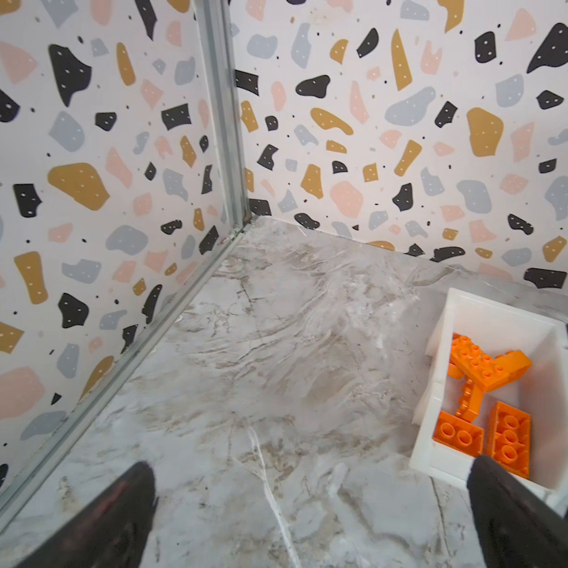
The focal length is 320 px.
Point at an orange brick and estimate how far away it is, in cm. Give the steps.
Pixel: (507, 446)
Edges: (487, 438), (530, 440)
Apparent size = sqrt((530 - 487)**2 + (440 - 438)**2) = 43 px
Real size ~ 4.3 cm
Distance from the camera = focal length * real size / apparent size = 320 * 4.3 / 43 = 32.0 cm
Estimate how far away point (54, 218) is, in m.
0.31
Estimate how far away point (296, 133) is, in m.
0.49
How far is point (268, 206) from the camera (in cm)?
59.6
